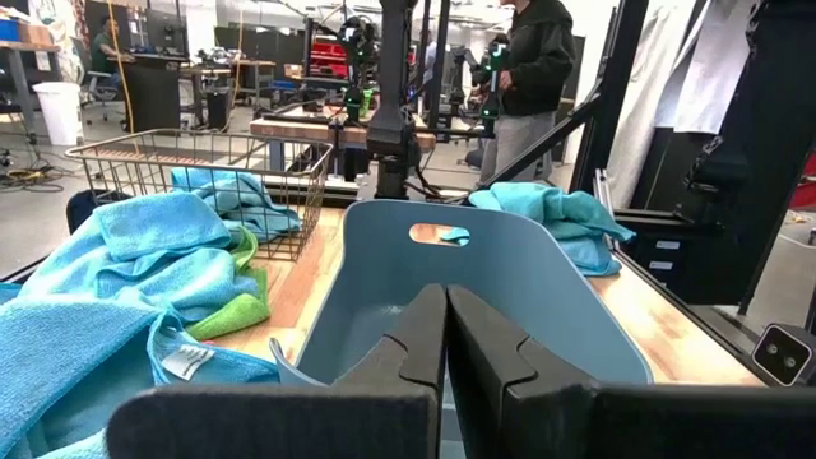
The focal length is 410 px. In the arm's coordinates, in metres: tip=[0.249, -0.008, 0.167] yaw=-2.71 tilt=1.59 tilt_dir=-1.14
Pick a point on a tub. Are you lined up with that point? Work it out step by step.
Tub: at (517, 274)
Spot straight below the gripper: below the picture
Error right in the picture ~ 0.103 m
Error up in the picture ~ 0.274 m
Picture right, in the arm's axes = (cos(yaw), sin(yaw)) = (cos(-2.71), sin(-2.71)) = (-0.908, -0.418)
Picture up, in the arm's axes = (-sin(yaw), cos(yaw)) = (0.418, -0.908)
Move = error right * picture right + error up * picture up = 0.103 * (-0.908, -0.418) + 0.274 * (0.418, -0.908) = (0.021, -0.292) m
New position = tip + move = (0.249, -0.008) + (0.021, -0.292) = (0.270, -0.300) m
Length of the move = sqrt(0.021**2 + (-0.292)**2) = 0.293 m
Lined up (within 0.02 m)? 0.293 >= 0.02, so no
